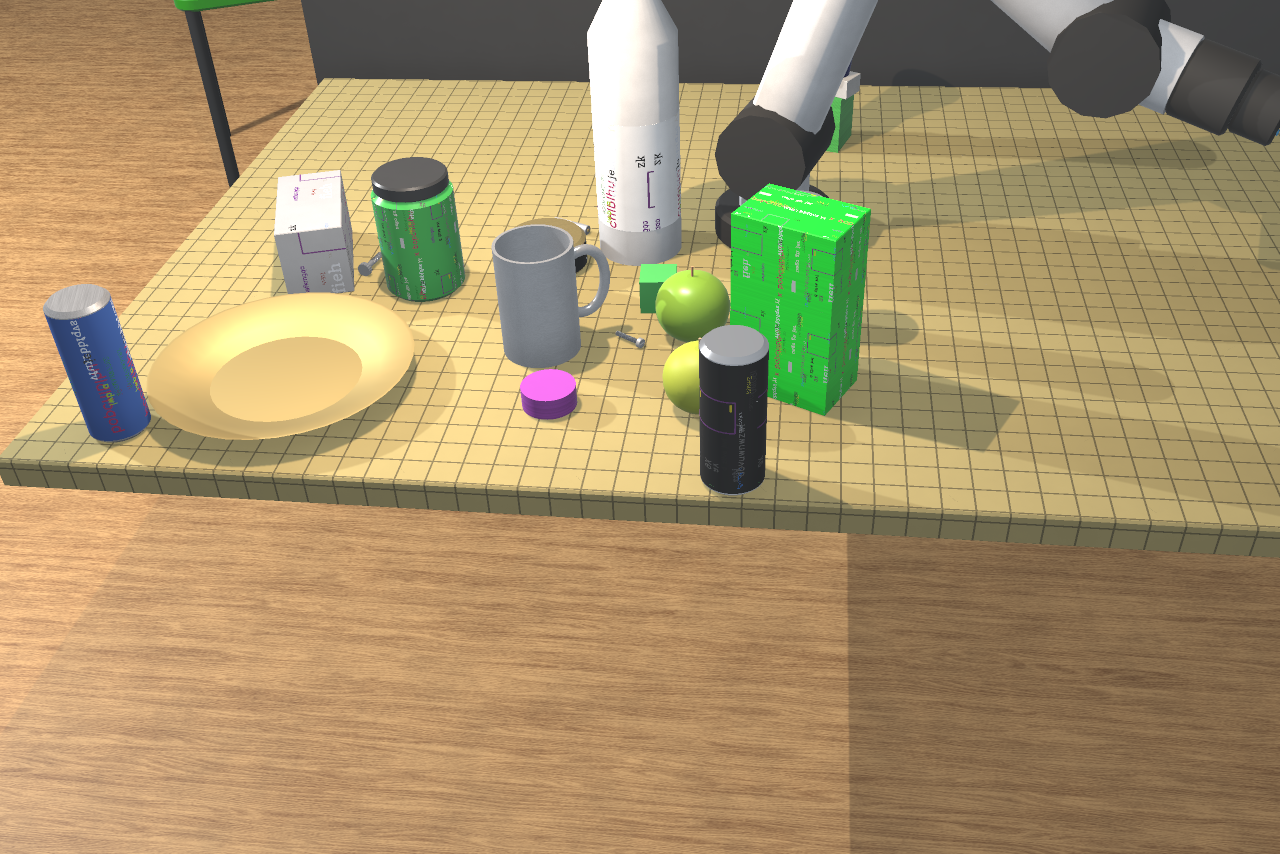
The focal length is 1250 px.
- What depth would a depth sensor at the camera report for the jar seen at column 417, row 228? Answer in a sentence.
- The jar seen at column 417, row 228 sits 1.21 m from the camera.
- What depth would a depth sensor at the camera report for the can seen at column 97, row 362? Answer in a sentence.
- The can seen at column 97, row 362 sits 1.04 m from the camera.
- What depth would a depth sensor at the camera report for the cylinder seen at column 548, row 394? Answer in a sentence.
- The cylinder seen at column 548, row 394 sits 1.09 m from the camera.
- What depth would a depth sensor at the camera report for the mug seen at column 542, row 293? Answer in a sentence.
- The mug seen at column 542, row 293 sits 1.12 m from the camera.
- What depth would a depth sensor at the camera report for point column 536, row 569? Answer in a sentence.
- Point column 536, row 569 sits 1.82 m from the camera.
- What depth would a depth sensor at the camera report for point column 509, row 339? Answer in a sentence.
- Point column 509, row 339 sits 1.16 m from the camera.
